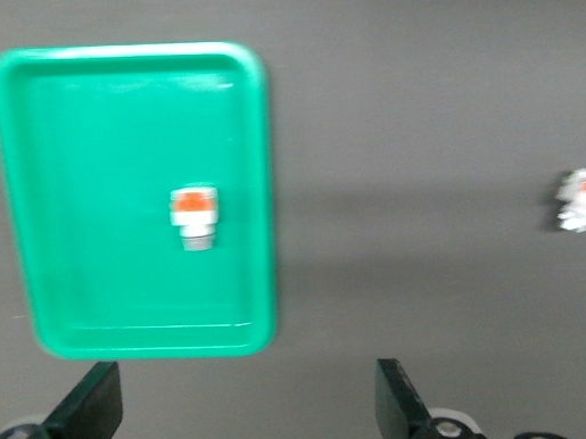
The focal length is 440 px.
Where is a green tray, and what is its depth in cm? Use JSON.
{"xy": [108, 127], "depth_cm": 45.5}
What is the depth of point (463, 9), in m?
0.42
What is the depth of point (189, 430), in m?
0.56
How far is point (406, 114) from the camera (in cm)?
45.1
